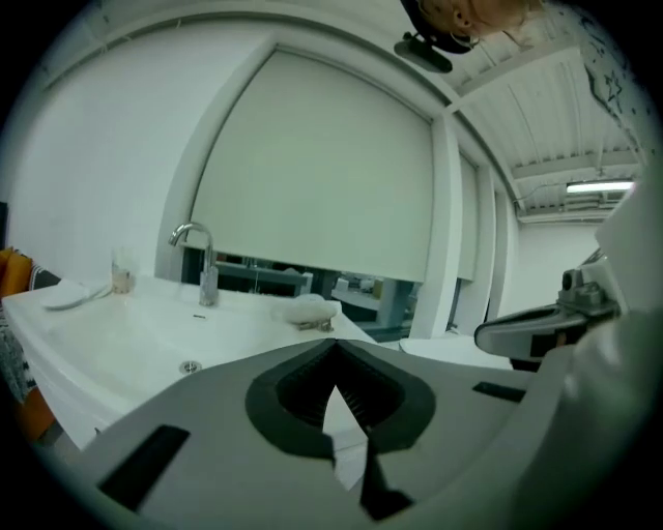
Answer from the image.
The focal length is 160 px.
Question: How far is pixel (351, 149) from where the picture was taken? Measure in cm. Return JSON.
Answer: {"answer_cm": 83.6}

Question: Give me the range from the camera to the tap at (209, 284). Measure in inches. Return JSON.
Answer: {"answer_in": 16.2}

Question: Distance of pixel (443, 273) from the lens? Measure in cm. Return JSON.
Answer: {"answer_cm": 101.1}

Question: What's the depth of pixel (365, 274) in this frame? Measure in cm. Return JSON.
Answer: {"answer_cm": 94.4}

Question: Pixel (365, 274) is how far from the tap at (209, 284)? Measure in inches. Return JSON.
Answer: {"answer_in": 31.0}

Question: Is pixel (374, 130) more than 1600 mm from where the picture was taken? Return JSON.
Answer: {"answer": false}

